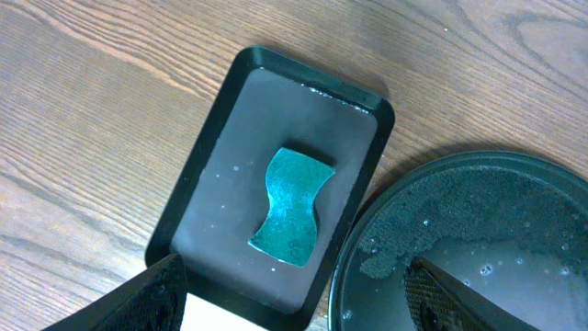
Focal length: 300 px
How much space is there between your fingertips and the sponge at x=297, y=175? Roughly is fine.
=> 0.23 m
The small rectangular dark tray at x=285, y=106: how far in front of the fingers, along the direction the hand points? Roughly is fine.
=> 0.29 m
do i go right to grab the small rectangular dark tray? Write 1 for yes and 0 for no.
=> 0
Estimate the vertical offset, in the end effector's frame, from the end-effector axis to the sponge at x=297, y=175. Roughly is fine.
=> down: 0.08 m
